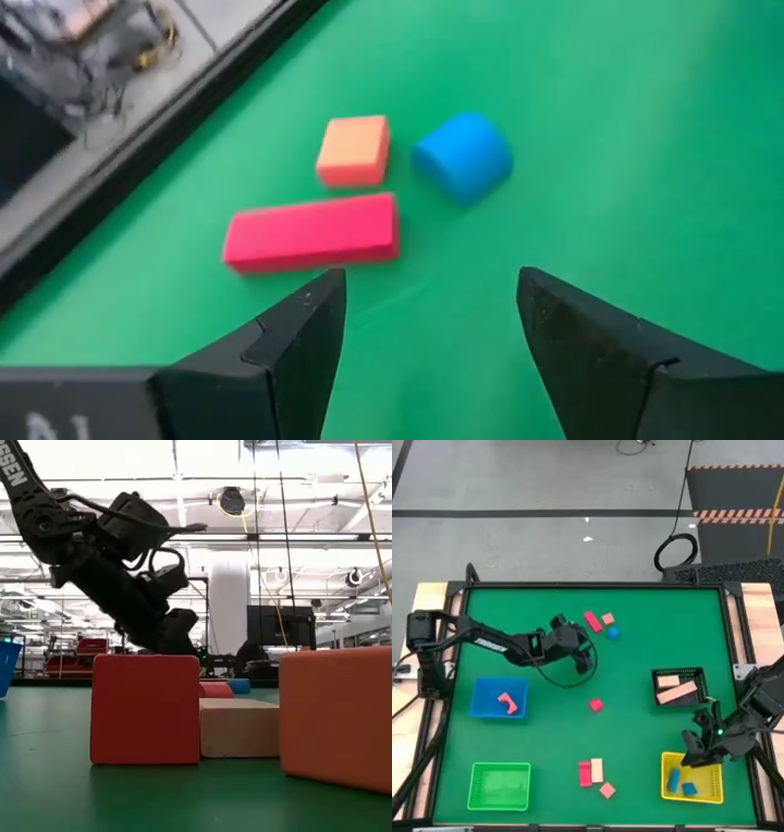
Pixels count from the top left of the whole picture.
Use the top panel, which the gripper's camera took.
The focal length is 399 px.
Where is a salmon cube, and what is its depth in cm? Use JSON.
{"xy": [356, 149], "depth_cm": 18.5}
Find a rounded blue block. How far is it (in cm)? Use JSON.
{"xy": [463, 155], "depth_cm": 16.4}
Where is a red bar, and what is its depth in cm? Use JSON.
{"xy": [311, 230], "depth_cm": 16.5}
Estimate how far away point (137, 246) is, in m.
0.205
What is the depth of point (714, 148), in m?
0.162
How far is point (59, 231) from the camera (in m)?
0.207
